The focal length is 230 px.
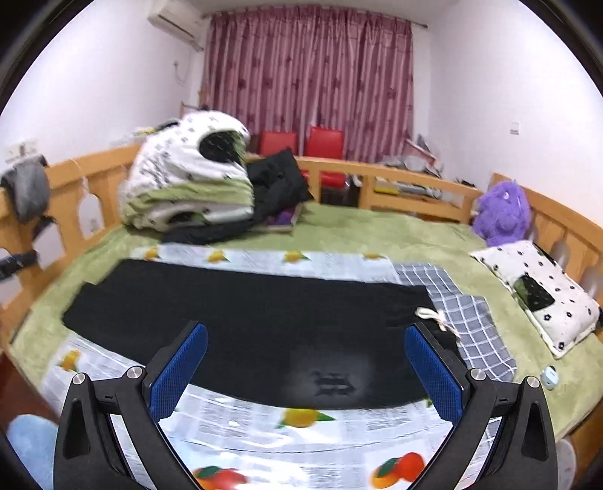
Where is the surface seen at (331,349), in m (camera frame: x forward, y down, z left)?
(0.402, 0.170, -0.046)

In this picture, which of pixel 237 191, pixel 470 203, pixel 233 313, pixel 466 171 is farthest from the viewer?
pixel 466 171

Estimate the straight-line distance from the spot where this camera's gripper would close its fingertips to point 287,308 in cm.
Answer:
38.9

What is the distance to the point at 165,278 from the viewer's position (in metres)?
0.557

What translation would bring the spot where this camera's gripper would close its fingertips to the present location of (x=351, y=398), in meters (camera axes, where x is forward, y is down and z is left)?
(0.191, 0.191, -0.072)

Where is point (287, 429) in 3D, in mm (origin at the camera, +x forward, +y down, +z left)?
(275, 255, 28)

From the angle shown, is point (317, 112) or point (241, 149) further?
point (317, 112)

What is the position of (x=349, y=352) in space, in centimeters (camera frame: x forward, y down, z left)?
(39.8, 17.6, -7.9)

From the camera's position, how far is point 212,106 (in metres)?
2.086

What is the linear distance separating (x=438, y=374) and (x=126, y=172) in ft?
4.179

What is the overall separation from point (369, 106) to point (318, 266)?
87.32 inches

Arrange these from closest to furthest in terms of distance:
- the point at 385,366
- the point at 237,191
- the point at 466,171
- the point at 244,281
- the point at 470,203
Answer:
the point at 385,366 < the point at 244,281 < the point at 237,191 < the point at 470,203 < the point at 466,171

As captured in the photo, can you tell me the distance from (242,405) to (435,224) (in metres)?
1.238

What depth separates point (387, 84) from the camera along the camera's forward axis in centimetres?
190.1

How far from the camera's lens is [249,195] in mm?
821

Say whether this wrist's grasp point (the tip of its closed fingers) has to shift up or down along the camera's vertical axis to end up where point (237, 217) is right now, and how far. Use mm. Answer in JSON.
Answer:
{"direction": "up", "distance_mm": 178}

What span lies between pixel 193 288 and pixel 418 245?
85.7cm

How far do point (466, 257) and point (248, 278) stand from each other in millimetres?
897

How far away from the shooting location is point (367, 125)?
2.159 meters

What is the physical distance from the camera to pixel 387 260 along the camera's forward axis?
0.711m

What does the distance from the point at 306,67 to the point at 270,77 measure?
39.3 cm

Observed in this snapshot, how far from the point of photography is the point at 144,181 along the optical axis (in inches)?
28.23

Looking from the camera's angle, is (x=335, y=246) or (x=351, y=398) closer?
(x=351, y=398)

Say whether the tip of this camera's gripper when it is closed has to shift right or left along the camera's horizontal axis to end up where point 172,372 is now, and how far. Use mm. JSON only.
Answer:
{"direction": "left", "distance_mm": 53}

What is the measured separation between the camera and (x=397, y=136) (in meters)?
2.193

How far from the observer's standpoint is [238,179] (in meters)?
0.786

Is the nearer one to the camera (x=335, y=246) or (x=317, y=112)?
(x=335, y=246)
